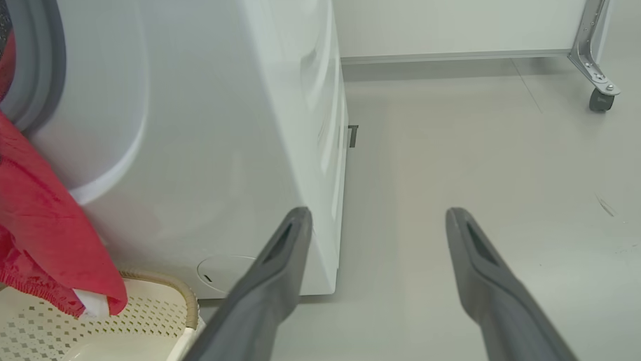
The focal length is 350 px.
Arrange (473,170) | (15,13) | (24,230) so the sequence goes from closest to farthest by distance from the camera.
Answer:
1. (15,13)
2. (24,230)
3. (473,170)

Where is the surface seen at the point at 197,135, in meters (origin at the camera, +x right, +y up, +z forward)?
(-0.099, 0.036, 0.296)

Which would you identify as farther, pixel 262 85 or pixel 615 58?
pixel 615 58

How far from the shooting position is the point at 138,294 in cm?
42.0

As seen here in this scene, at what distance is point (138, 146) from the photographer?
0.31 meters

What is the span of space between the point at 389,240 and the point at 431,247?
0.07 metres

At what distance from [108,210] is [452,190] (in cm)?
51.8

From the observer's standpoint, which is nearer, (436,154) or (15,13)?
(15,13)

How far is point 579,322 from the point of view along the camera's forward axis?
1.291 feet

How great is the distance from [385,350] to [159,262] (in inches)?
11.86

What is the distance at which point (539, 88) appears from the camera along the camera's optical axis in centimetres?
82.1

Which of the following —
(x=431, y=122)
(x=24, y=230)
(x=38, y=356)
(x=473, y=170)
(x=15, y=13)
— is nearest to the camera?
(x=15, y=13)

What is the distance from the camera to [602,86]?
0.69 meters

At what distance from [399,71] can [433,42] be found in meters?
0.19

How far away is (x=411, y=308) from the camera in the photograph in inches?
18.04

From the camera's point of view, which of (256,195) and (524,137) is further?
(524,137)

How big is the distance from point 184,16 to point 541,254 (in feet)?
1.74

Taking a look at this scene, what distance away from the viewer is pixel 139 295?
0.42m

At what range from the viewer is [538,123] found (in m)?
0.72

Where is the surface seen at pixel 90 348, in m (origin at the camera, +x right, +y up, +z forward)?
(-0.319, -0.233, 0.487)

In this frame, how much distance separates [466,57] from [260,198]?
0.72 m

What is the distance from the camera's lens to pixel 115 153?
333 millimetres

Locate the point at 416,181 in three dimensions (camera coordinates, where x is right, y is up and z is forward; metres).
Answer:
(0.185, -0.002, 0.651)
